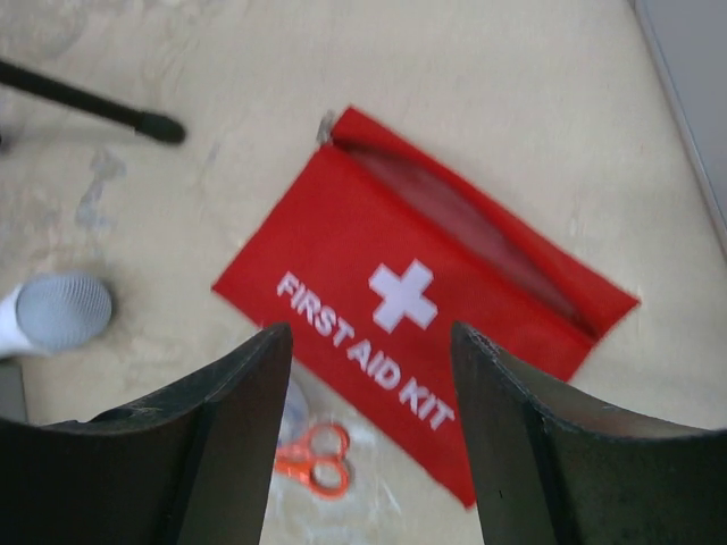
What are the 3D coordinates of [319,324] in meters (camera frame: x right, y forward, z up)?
(-0.028, 0.238, -0.024)

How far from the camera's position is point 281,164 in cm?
27.5

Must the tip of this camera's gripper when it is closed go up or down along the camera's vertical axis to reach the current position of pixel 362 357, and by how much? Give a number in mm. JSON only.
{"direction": "down", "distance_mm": 22}

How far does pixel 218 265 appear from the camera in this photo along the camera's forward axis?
0.281 metres

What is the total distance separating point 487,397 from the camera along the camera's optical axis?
0.096 meters

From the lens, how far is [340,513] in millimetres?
256

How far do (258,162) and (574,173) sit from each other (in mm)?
185

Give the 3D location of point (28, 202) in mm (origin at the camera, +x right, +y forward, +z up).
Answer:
(-245, 315, 55)

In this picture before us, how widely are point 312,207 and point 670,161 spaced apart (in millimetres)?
188

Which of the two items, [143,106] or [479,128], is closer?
[479,128]

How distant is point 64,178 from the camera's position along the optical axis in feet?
1.015

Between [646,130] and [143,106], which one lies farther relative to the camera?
[143,106]

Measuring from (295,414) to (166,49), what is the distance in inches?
10.04

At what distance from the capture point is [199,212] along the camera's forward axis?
0.286 meters

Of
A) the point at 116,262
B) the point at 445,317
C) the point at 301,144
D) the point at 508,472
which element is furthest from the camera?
the point at 116,262

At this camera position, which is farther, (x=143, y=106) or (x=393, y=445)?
(x=143, y=106)

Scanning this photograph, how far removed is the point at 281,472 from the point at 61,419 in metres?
0.162

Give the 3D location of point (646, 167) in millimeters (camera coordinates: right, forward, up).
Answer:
(143, 231, 59)

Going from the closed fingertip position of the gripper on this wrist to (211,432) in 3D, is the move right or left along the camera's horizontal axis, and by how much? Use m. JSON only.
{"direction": "left", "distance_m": 0.025}

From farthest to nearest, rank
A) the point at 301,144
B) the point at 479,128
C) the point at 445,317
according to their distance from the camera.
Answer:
1. the point at 301,144
2. the point at 479,128
3. the point at 445,317

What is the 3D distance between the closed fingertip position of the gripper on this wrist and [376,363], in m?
0.084

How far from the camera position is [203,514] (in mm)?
72

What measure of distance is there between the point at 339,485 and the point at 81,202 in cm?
25.5

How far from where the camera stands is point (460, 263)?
21.7cm

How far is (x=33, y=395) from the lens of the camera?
1.005 ft

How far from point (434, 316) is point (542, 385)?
132mm

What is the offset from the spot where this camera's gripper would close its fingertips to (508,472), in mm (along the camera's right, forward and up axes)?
(27, -67, -18)
